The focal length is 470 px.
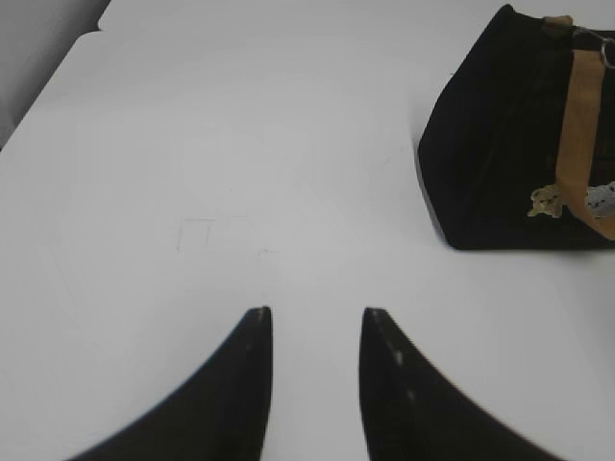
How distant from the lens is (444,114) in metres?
0.453

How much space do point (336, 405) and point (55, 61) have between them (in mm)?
599

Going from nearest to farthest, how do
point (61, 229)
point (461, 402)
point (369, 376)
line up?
point (461, 402), point (369, 376), point (61, 229)

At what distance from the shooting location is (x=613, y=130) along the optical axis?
0.363 m

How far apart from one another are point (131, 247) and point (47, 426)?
0.160 m

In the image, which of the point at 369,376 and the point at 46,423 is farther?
the point at 46,423

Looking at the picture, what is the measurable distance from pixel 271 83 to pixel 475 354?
421mm

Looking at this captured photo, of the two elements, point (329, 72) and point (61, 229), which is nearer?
point (61, 229)

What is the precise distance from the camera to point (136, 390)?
348 mm

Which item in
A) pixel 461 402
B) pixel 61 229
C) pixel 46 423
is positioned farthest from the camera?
pixel 61 229

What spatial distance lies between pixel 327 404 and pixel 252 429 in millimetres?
271

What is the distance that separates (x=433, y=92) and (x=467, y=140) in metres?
0.225

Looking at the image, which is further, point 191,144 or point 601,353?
point 191,144

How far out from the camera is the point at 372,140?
0.548m

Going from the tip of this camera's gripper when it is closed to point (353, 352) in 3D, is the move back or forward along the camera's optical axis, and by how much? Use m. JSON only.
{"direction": "forward", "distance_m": 0.250}

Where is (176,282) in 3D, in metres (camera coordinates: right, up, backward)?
(-0.114, -0.059, -0.412)

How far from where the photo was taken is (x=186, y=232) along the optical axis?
1.476 feet

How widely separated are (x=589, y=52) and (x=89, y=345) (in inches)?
16.83

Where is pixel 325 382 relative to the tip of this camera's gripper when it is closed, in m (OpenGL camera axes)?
(0.011, -0.094, -0.233)

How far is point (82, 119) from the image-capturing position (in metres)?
0.565

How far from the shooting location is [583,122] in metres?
0.362

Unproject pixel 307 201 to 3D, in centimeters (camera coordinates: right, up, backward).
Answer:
(0.0, 1.4, -48.1)

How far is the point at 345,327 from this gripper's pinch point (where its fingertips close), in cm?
27.3

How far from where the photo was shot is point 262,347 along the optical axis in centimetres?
9.8

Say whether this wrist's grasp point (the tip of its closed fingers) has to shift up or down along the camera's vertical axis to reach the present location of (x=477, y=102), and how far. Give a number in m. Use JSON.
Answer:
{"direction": "up", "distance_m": 0.126}

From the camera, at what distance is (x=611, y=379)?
0.360 metres

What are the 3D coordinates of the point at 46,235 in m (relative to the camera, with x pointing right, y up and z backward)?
(-0.243, -0.019, -0.444)
